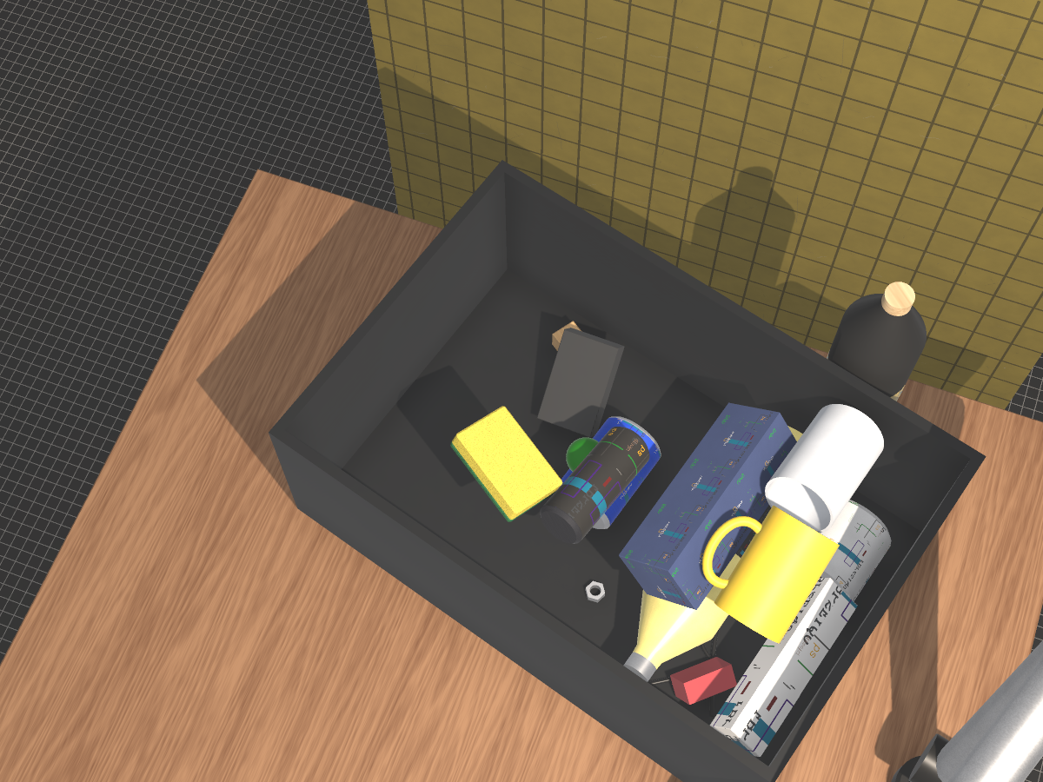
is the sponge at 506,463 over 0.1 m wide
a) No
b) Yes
a)
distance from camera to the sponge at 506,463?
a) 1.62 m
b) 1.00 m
a)
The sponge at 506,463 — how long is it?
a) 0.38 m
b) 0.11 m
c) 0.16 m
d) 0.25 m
b)
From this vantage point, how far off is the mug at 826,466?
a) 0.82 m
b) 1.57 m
b)
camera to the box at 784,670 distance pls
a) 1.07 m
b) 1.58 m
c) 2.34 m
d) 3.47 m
b)
